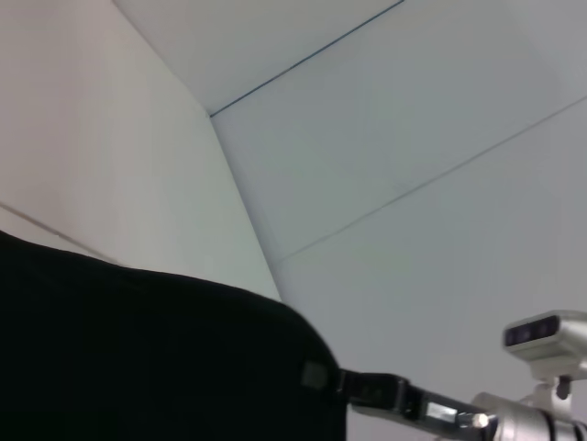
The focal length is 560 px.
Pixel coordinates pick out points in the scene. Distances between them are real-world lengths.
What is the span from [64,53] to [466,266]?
65.3 cm

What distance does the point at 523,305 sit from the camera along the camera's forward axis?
0.85 m

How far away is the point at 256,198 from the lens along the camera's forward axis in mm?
1092

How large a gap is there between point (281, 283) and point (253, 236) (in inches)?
3.93

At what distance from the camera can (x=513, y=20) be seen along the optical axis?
3.325ft

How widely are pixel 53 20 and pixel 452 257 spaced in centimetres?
66.5

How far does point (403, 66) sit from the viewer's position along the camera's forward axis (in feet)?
3.50

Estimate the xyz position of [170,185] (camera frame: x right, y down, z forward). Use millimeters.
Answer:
(-155, -52, 737)

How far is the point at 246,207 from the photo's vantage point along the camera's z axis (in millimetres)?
1095

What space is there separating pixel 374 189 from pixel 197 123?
0.36 metres

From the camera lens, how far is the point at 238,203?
41.08 inches

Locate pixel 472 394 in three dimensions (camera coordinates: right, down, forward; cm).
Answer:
(27.2, 25.0, 82.7)

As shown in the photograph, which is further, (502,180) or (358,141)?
(358,141)

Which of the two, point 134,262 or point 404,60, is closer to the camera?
point 134,262

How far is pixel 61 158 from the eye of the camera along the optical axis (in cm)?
50.0

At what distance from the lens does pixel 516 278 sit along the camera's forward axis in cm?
86.6

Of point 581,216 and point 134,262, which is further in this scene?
point 581,216

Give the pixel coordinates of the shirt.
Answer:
(138, 359)
